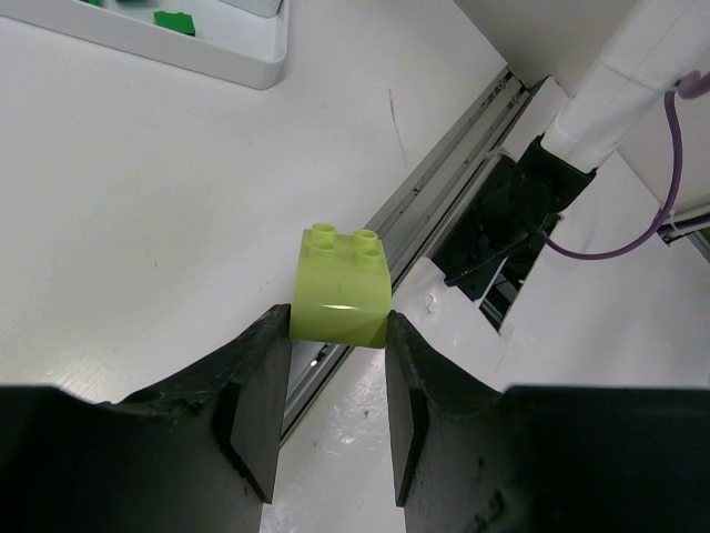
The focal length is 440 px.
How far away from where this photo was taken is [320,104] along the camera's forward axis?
463 mm

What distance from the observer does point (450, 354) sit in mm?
450

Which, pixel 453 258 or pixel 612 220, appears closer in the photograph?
pixel 453 258

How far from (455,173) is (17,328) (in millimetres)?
465

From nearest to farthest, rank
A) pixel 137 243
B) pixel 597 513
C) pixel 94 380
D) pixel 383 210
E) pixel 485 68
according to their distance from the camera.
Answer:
1. pixel 597 513
2. pixel 94 380
3. pixel 137 243
4. pixel 383 210
5. pixel 485 68

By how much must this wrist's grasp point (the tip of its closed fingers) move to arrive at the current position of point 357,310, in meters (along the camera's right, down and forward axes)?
(0.007, -0.004, -0.009)

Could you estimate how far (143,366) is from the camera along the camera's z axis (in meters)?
0.331

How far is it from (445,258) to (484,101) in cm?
26.4

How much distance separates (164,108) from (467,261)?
0.340 metres

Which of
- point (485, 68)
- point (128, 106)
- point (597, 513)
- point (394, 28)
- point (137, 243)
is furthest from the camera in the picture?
point (485, 68)

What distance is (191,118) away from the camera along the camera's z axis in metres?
0.397

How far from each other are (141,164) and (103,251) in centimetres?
8.2

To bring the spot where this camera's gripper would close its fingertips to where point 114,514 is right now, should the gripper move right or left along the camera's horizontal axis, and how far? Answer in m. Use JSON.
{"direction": "left", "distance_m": 0.021}

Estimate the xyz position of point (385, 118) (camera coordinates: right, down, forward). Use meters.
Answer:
(0.035, -0.174, 0.498)

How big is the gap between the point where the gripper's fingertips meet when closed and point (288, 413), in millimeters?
251

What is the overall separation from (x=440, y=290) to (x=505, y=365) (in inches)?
4.58

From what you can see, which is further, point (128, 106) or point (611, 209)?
point (611, 209)

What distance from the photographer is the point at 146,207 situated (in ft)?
1.185

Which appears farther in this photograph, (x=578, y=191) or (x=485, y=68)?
(x=485, y=68)

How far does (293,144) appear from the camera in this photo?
0.437 m

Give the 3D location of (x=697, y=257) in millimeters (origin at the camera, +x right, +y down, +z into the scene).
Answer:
(564, -22, 710)

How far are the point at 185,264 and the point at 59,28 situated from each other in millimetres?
224

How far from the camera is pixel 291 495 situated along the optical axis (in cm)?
34.8

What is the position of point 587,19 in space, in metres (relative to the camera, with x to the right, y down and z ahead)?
(0.306, -0.331, 0.568)

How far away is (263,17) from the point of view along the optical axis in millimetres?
458

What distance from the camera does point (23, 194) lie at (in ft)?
1.067

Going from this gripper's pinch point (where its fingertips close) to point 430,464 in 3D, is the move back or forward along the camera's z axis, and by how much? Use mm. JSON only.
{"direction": "back", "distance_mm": 84}
